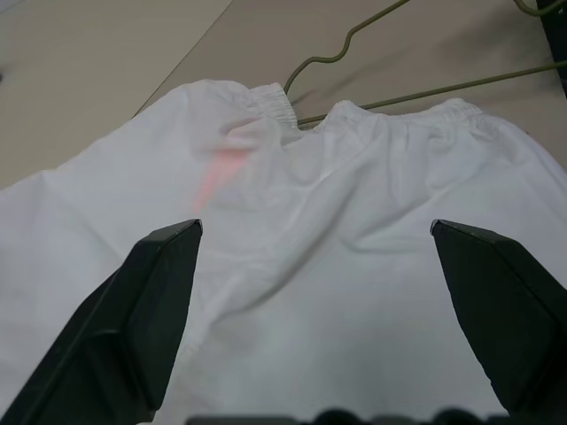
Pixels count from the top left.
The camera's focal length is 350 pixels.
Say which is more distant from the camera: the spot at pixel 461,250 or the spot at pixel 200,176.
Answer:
the spot at pixel 200,176
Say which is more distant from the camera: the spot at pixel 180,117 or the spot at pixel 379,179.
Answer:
the spot at pixel 180,117
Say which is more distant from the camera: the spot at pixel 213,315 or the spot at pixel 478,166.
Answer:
the spot at pixel 478,166
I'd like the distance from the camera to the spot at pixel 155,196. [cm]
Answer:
approximately 26.1cm
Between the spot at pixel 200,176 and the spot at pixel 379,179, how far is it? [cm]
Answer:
approximately 13.0cm
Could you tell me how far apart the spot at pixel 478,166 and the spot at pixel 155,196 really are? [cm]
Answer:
approximately 23.5cm
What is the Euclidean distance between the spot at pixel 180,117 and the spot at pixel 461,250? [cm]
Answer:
approximately 26.0cm
